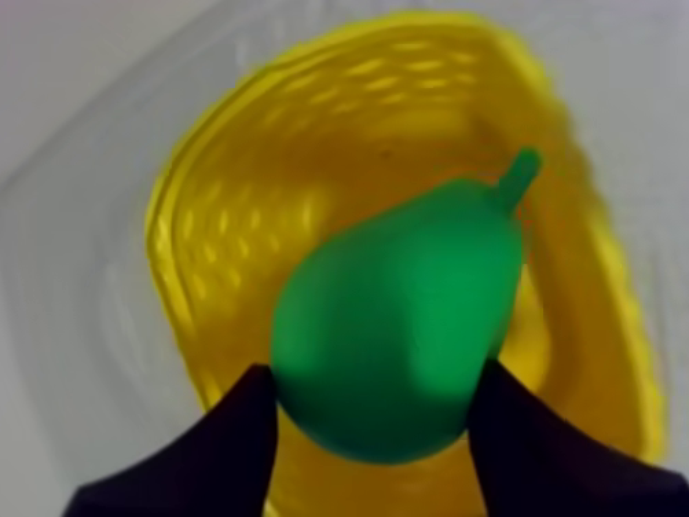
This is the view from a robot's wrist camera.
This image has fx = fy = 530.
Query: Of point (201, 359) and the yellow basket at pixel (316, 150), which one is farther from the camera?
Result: The farther one is the yellow basket at pixel (316, 150).
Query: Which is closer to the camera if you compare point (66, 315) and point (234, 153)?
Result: Closer: point (234, 153)
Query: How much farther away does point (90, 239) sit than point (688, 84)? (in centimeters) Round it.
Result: 18 cm farther.
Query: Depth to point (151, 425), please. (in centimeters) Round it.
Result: That's 41 cm.
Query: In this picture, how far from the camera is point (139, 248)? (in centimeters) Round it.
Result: 40 cm from the camera.
